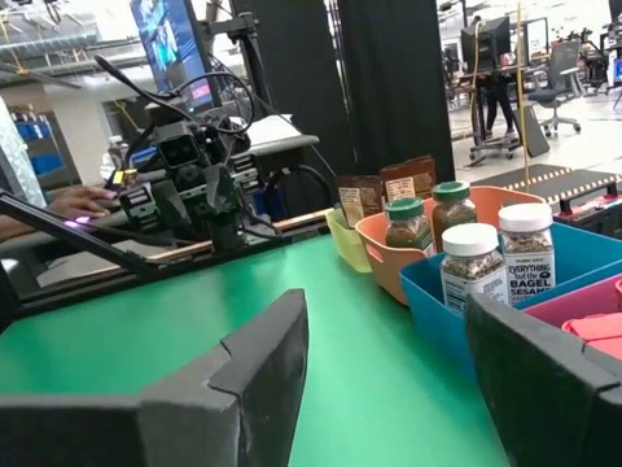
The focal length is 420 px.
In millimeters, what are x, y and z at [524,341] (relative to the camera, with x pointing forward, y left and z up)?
(74, -40, -20)

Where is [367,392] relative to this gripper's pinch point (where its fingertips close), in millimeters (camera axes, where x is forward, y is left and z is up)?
(241, -28, -115)

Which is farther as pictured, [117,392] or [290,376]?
[117,392]

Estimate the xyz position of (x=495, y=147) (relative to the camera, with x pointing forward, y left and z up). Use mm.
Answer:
(4941, -2267, 1056)

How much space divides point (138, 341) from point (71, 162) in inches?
178.40

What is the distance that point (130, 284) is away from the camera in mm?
737

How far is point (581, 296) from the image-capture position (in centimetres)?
28.8

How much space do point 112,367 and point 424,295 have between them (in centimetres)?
36.2

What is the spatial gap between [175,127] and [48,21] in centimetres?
473.0

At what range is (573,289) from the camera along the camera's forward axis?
0.307 m

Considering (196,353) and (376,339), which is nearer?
(376,339)

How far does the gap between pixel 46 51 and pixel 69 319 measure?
182.61 inches

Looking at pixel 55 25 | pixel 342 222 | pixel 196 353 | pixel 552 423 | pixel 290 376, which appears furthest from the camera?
pixel 55 25

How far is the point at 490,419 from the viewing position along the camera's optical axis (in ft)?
0.946

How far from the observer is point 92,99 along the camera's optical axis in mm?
4380

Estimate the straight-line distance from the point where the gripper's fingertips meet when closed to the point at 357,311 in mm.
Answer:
383

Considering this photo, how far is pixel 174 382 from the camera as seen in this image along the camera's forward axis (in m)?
0.063

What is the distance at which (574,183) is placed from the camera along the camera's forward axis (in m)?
3.276

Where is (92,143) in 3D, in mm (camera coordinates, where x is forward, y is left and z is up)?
(4461, 2210, 917)

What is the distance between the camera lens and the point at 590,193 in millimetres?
1933

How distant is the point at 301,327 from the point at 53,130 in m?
5.015

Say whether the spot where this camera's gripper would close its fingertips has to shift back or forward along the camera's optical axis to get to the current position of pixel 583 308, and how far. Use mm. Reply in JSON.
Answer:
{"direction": "forward", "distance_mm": 182}

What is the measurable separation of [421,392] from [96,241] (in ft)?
1.933

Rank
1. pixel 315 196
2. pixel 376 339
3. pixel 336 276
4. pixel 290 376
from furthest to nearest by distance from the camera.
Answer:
pixel 315 196, pixel 336 276, pixel 376 339, pixel 290 376

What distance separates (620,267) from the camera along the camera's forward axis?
1.039 ft

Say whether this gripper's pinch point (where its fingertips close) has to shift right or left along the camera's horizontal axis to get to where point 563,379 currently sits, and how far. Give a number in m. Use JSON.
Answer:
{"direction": "right", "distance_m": 0.020}

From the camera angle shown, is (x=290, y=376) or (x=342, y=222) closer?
(x=290, y=376)
